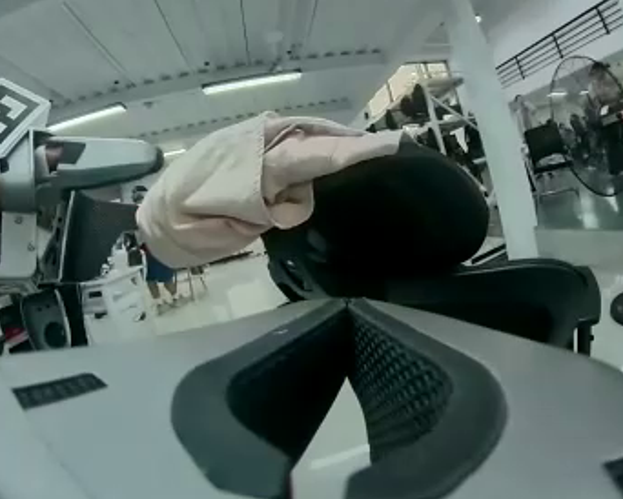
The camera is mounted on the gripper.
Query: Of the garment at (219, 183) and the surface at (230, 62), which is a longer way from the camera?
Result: The surface at (230, 62)
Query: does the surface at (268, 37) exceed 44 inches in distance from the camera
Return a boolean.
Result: True
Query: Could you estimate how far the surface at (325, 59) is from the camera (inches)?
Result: 117.3 inches
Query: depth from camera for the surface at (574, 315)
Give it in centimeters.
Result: 22.5 centimeters
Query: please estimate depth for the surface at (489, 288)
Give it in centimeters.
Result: 24.8 centimeters
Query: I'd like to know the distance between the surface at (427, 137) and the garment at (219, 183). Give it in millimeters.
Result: 2316 millimeters
